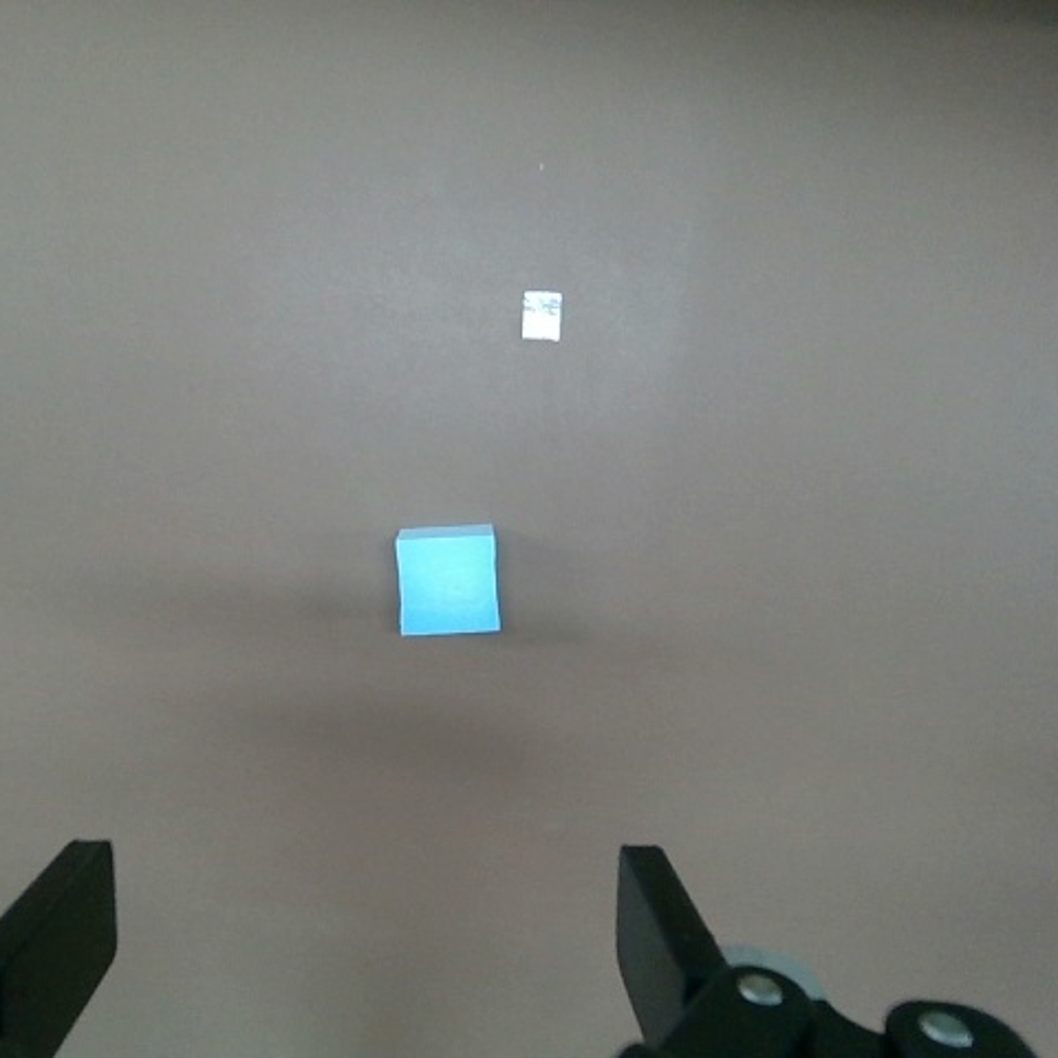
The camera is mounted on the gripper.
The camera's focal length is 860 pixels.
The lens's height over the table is 0.570 meters.
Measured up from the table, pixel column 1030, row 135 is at 0.000 meters.
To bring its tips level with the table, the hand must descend 0.417 meters.
